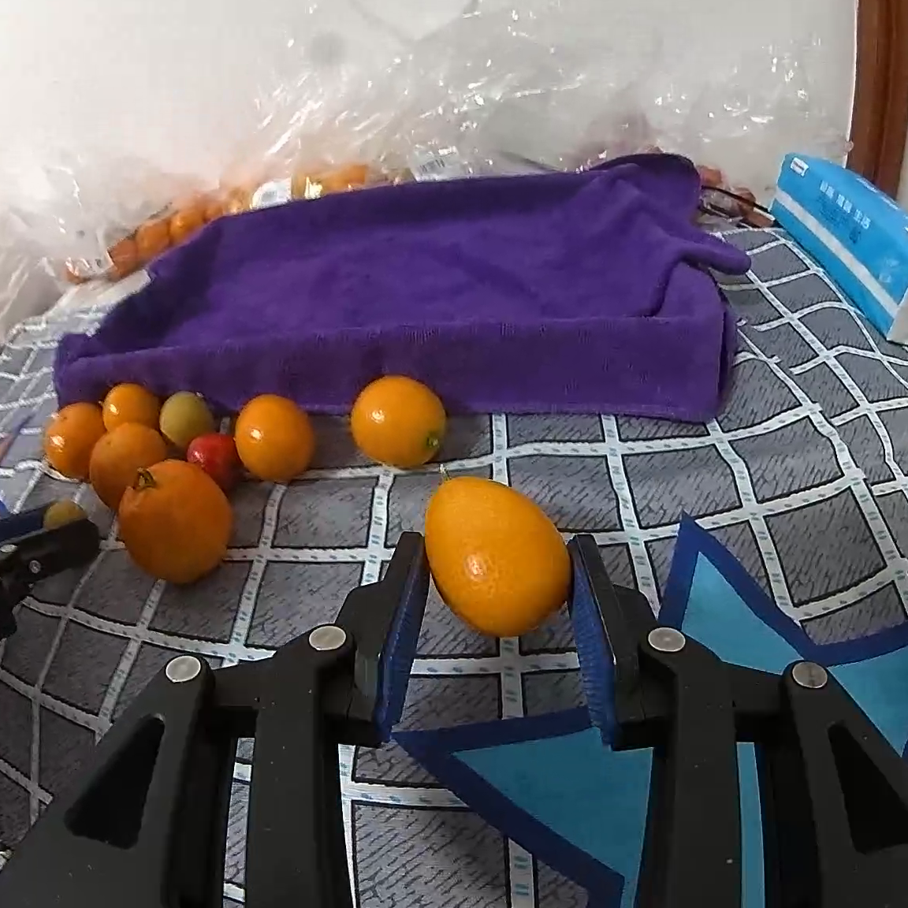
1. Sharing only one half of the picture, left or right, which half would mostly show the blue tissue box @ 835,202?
Right.
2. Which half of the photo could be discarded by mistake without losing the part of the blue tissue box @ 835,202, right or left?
Left.
